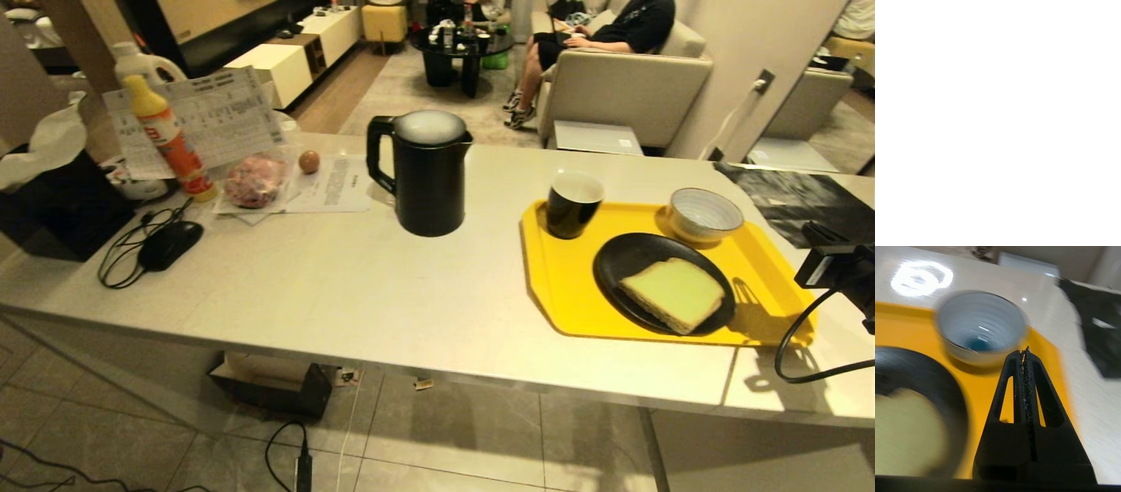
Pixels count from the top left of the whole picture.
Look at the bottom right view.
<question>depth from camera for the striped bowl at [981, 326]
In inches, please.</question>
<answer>That's 12.4 in.</answer>
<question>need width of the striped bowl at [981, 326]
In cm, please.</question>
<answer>Around 11.2 cm across.</answer>
